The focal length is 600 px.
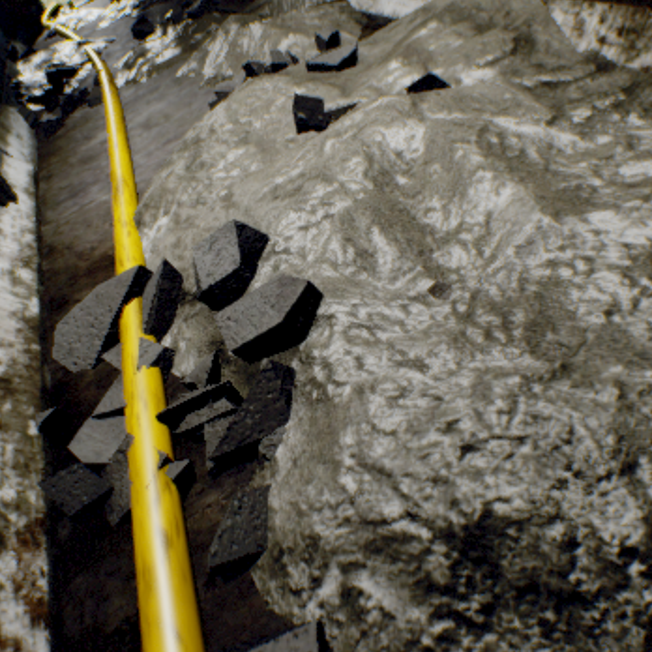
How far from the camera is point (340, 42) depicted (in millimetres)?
2096

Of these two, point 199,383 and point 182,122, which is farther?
point 182,122

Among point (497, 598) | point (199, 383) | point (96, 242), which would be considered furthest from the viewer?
point (96, 242)

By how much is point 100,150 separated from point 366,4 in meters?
1.25

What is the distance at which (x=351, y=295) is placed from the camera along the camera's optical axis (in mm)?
1117

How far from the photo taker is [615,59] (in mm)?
1467

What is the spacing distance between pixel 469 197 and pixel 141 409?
0.74 m

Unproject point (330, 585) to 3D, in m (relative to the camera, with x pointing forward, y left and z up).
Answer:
(0.78, 0.00, -0.33)

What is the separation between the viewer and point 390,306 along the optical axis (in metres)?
1.10

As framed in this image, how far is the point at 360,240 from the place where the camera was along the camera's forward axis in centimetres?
121

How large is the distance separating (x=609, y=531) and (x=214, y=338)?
78 centimetres

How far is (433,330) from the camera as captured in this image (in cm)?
103

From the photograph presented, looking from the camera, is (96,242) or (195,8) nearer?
(96,242)

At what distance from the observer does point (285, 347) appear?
1082mm

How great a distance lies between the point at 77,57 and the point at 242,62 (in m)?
2.17

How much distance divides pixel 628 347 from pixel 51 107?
3364mm

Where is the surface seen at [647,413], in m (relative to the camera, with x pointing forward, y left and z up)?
(0.73, -0.36, -0.10)

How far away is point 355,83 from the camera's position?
1836 mm

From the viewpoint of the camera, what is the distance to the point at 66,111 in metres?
3.09

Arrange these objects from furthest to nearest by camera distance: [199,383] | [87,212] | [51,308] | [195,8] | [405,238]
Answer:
[195,8]
[87,212]
[51,308]
[405,238]
[199,383]

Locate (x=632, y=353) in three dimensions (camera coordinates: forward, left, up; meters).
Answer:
(0.80, -0.38, -0.03)

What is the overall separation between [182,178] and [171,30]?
7.05 feet

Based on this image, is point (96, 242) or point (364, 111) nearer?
point (364, 111)
